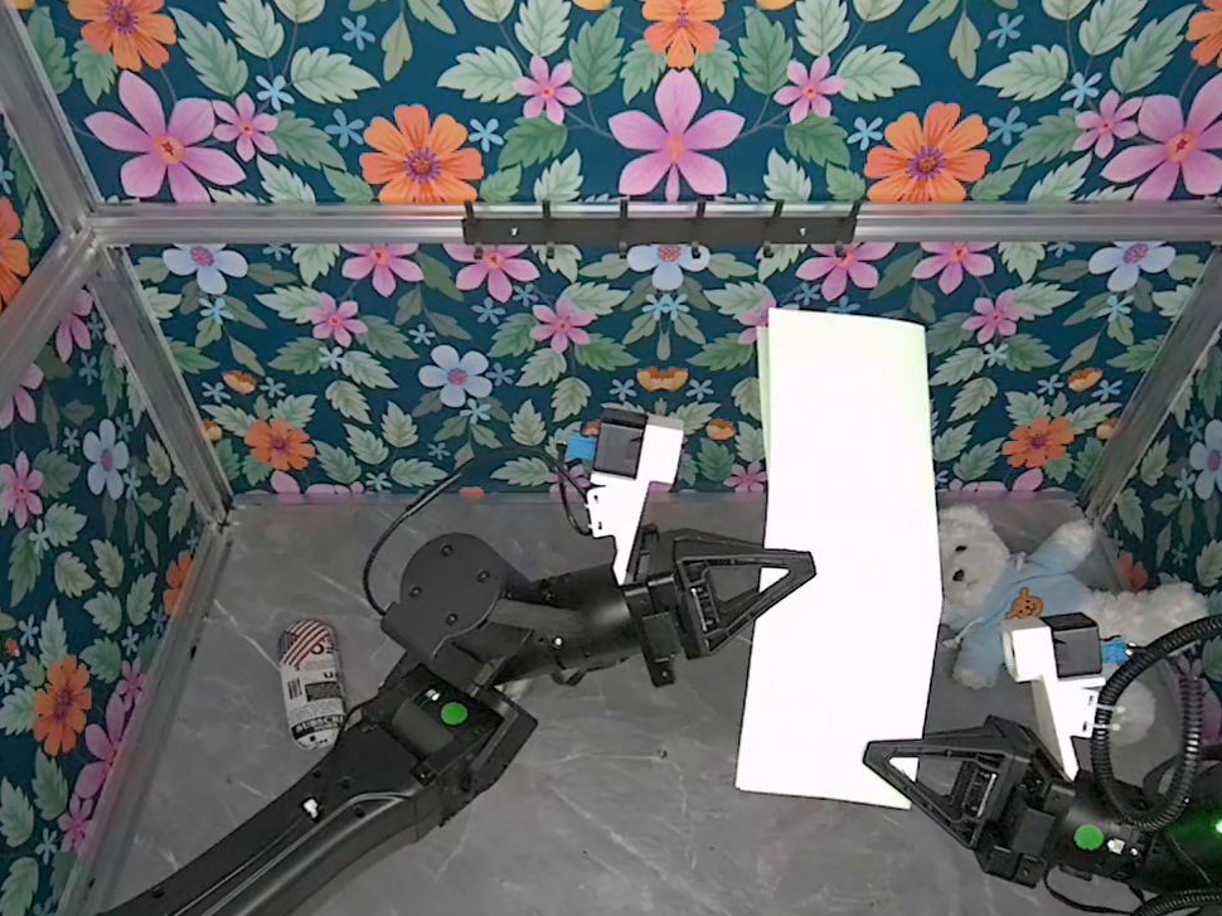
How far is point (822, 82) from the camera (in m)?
0.86
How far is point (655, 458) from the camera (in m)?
0.49
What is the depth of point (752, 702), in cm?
55.1
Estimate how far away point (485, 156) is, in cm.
91.3
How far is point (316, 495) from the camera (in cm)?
127.2
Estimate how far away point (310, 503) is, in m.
1.26
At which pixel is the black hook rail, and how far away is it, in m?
(548, 229), 0.941 m
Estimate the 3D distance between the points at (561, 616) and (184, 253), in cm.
76.4
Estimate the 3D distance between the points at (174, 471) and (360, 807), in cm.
85.1
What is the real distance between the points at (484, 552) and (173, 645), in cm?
82.9
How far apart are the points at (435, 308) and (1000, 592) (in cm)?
71.0
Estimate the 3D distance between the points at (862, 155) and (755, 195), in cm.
10.9
